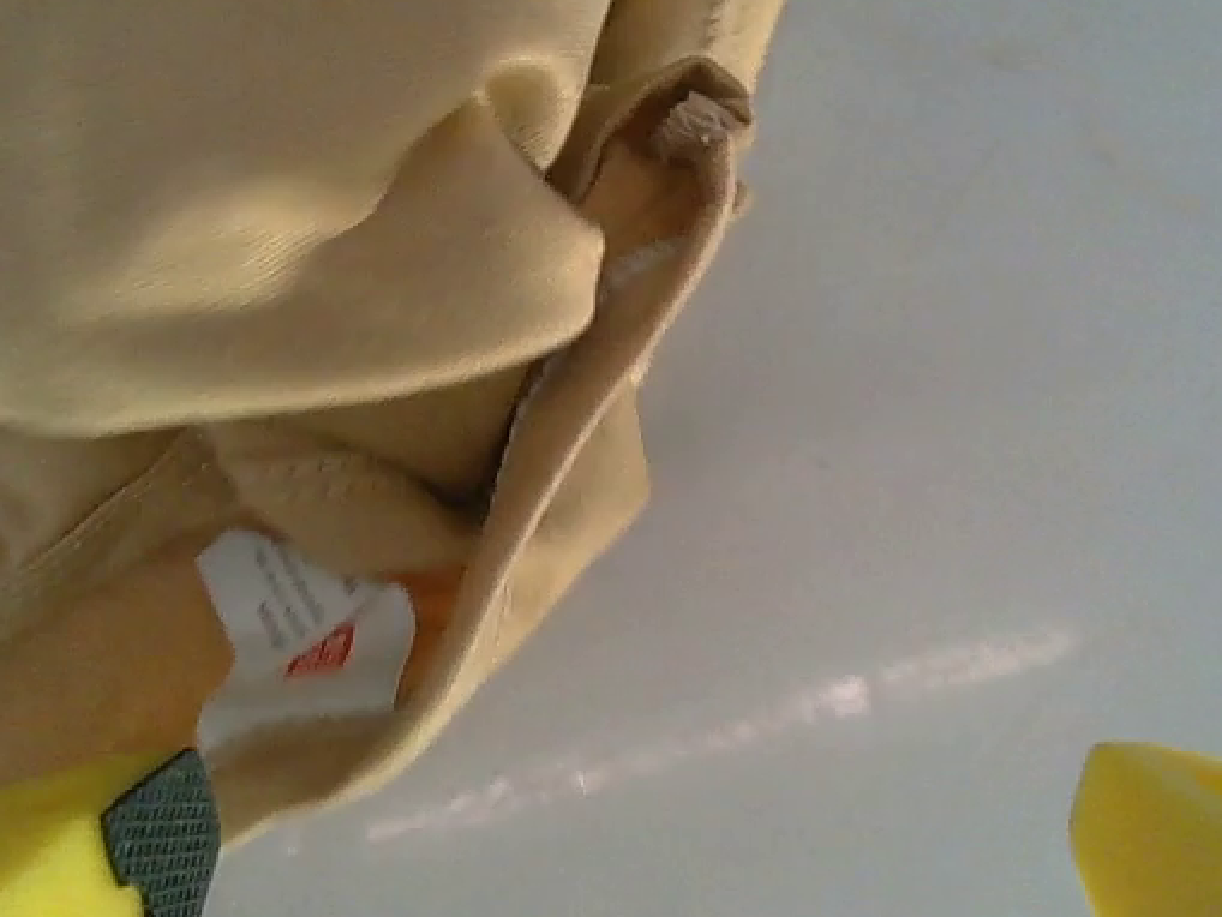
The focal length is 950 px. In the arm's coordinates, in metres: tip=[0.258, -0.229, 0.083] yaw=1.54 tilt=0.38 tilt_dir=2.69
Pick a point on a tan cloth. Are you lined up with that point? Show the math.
Tan cloth: at (253, 166)
Where the gripper would land: (575, 610)
Error right in the image ≈ -0.031 m
Error up in the image ≈ 0.058 m
Image right, in the arm's axes = (cos(yaw), sin(yaw)) = (cos(1.54), sin(1.54)) = (0.031, 1.000)
Image up, in the arm's axes = (-sin(yaw), cos(yaw)) = (-1.000, 0.031)
Move = error right * image right + error up * image up = -0.031 * (0.031, 1.000) + 0.058 * (-1.000, 0.031) = (-0.059, -0.029) m
Target = tip + move = (0.258, -0.229) + (-0.059, -0.029) = (0.199, -0.258) m
Distance to move = sqrt((-0.059)^2 + (-0.029)^2) = 0.066 m
Lined up (within 0.02 m)? 0.066 >= 0.02, so no
